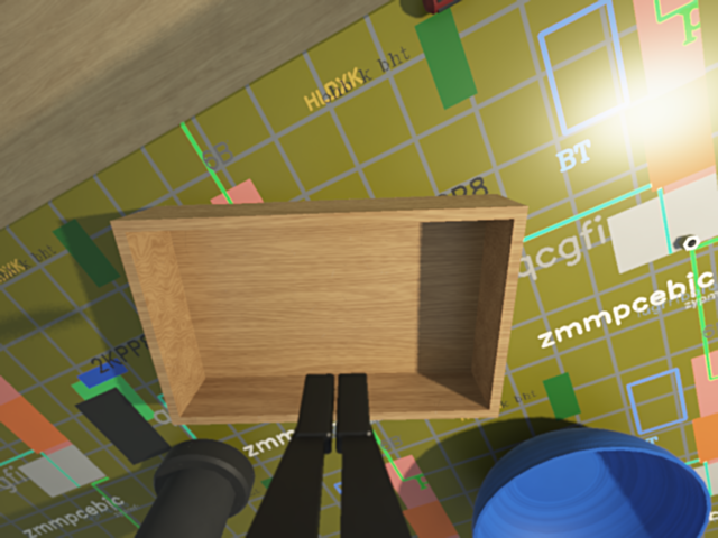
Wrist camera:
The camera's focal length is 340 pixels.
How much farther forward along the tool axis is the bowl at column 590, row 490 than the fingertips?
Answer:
About 12.1 centimeters.
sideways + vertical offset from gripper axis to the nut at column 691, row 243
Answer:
25.1 centimeters to the right, 0.3 centimeters up.
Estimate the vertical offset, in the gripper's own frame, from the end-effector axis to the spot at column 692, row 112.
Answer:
8.9 centimeters up.
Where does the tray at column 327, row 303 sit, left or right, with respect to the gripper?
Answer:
Left.
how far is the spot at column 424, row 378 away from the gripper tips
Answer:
About 17.9 centimeters.
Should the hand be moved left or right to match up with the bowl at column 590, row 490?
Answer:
Right.
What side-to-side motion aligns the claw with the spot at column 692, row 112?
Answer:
22.3 centimeters to the right.
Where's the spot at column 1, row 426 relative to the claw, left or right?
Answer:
Left.
